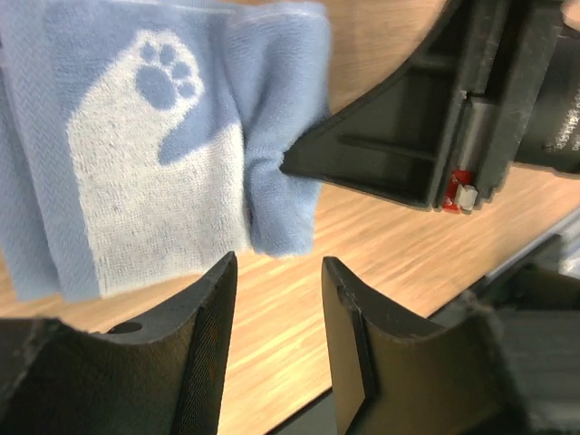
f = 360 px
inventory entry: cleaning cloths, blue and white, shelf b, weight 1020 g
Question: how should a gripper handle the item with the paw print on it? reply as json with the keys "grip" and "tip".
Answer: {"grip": "gentle pinch on an edge or fold", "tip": "lift slowly so it doesn't snag or slip"}

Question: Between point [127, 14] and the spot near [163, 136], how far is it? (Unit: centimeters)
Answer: 5.5 cm

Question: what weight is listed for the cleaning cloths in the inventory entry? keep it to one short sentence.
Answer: the listed weight is 1020 g.

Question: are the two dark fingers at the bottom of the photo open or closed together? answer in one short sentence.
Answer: they're open, with a gap between the tips.

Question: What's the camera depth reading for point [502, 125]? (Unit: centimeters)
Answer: 13.4 cm

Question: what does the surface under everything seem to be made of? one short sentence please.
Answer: it looks like wood, or something with a wood finish.

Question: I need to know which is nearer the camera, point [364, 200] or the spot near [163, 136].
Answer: the spot near [163, 136]

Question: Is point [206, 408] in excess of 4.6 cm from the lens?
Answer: yes

